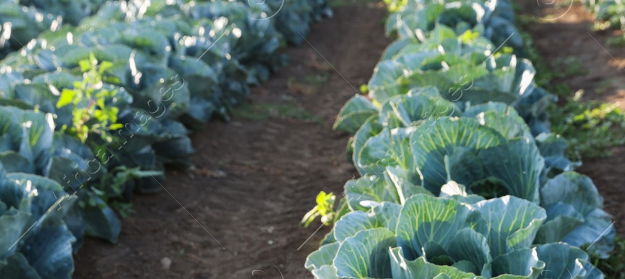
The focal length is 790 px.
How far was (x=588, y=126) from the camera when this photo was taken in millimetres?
6695

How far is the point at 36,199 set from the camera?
4.19 metres

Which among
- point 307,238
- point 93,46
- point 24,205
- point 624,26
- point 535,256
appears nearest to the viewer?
point 535,256

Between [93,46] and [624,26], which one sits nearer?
[93,46]

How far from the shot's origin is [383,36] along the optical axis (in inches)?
435

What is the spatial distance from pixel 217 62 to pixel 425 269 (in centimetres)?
481

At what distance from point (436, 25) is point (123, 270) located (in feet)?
11.1

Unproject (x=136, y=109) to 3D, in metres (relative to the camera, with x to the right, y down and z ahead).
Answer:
(-1.24, -0.21, 5.82)

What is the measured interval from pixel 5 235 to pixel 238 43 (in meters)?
4.69

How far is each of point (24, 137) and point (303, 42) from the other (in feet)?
20.9

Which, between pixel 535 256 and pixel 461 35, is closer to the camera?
pixel 535 256

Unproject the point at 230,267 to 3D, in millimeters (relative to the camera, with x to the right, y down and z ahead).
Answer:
(-507, 798, 5007)

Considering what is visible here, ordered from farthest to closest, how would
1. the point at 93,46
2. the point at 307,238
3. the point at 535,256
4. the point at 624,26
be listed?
1. the point at 624,26
2. the point at 93,46
3. the point at 307,238
4. the point at 535,256

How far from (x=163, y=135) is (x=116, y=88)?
54 centimetres

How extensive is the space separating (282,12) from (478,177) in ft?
22.8

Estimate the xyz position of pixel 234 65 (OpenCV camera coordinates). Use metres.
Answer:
(-0.74, -0.71, 7.71)

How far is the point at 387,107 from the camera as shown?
186 inches

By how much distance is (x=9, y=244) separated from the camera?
157 inches

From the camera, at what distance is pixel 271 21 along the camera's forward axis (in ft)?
30.6

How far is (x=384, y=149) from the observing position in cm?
408

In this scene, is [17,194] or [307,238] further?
[307,238]

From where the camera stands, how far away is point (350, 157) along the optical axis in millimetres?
5561

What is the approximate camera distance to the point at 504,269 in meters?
2.90
